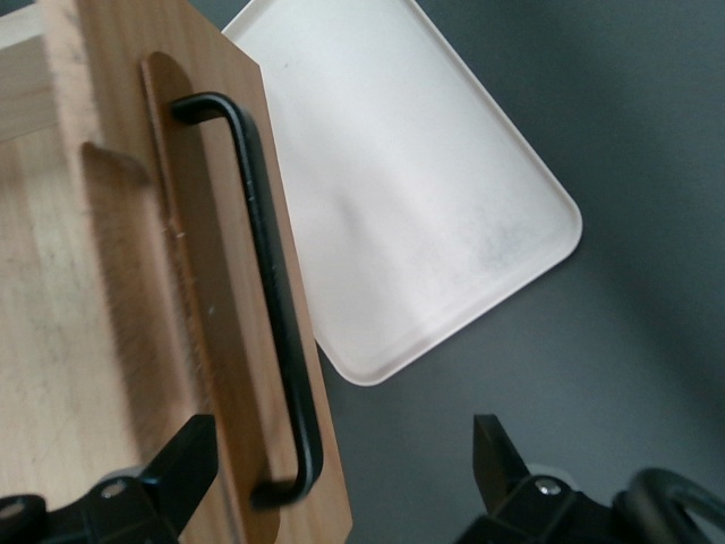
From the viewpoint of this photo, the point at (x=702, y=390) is 36.6 cm away.
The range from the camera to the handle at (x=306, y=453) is 16.4 cm.
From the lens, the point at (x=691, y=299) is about 36.2 cm away.
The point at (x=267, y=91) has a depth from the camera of 44.3 cm.
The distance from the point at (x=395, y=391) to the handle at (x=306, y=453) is 28.2 cm.
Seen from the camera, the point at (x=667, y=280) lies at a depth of 36.6 cm.
